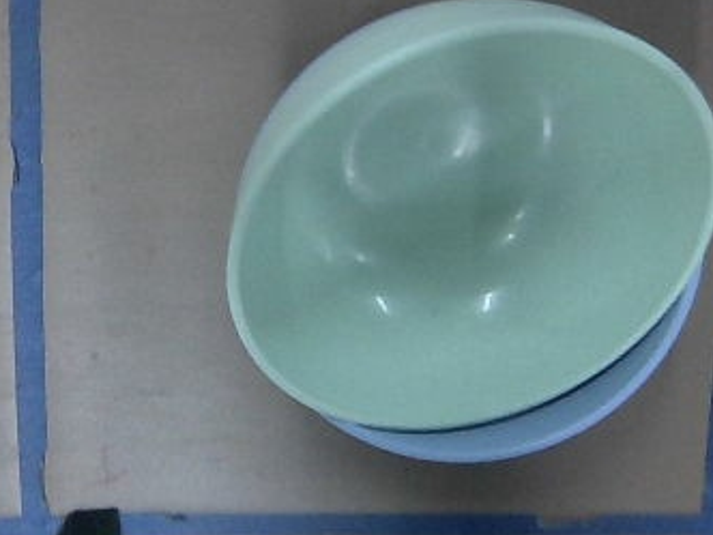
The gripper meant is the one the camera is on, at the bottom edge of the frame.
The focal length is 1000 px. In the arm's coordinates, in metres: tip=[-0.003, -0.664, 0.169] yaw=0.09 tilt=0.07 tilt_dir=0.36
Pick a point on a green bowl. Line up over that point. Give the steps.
Green bowl: at (482, 190)
Going straight down, the gripper lands at: (352, 301)
Gap right in the image ≈ 0.044 m
Gap up in the image ≈ 0.033 m
Image right, in the arm's axes = (cos(yaw), sin(yaw)) = (cos(0.09), sin(0.09)) = (0.996, 0.090)
Image up, in the arm's axes = (-sin(yaw), cos(yaw)) = (-0.090, 0.996)
Move = gap right · image right + gap up · image up = 0.044 · (0.996, 0.090) + 0.033 · (-0.090, 0.996) = (0.041, 0.037) m
New position = tip + move = (-0.003, -0.664) + (0.041, 0.037) = (0.038, -0.627) m
Length of the move = √(0.041² + 0.037²) = 0.055 m
Already lined up (within 0.02 m)? 0.055 ≥ 0.02, so no
